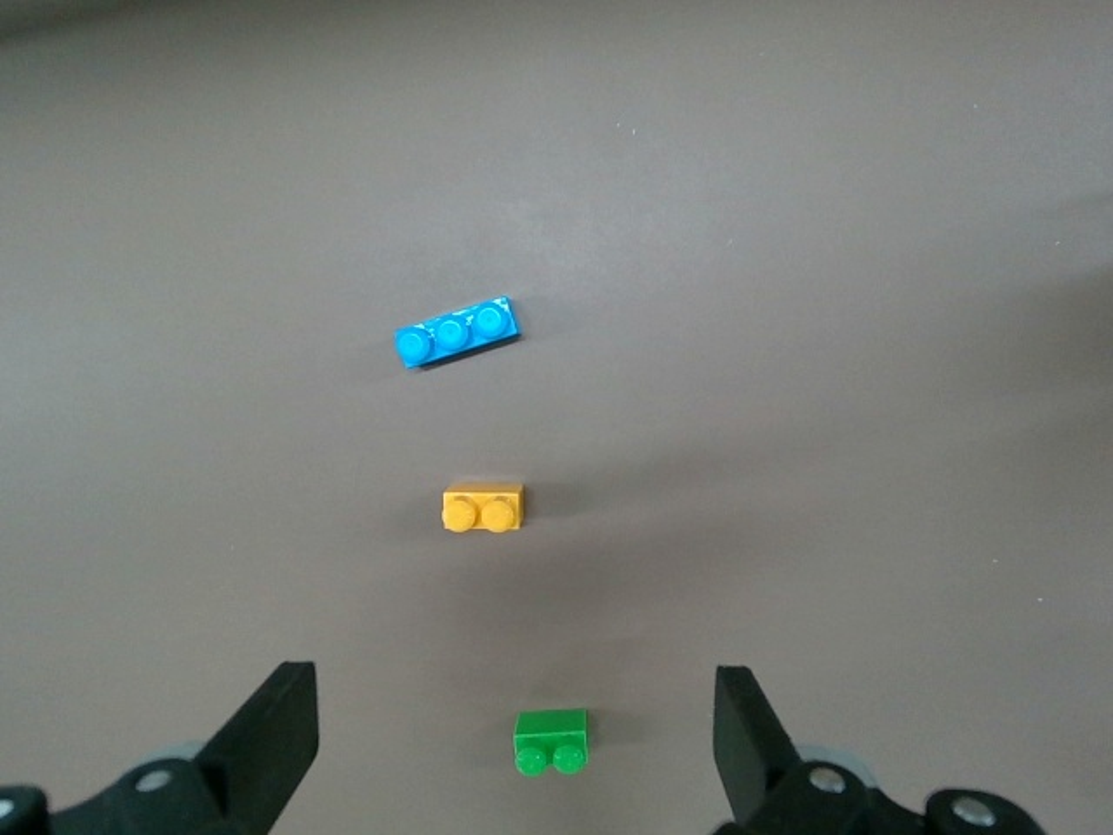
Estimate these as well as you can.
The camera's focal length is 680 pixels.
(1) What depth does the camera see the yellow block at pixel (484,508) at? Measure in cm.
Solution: 54 cm
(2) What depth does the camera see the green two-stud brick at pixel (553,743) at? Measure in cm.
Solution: 57 cm
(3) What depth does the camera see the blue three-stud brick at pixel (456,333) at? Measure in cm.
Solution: 53 cm
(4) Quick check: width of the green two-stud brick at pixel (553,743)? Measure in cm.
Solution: 6 cm
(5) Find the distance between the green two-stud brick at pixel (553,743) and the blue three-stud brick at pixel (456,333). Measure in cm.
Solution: 36 cm
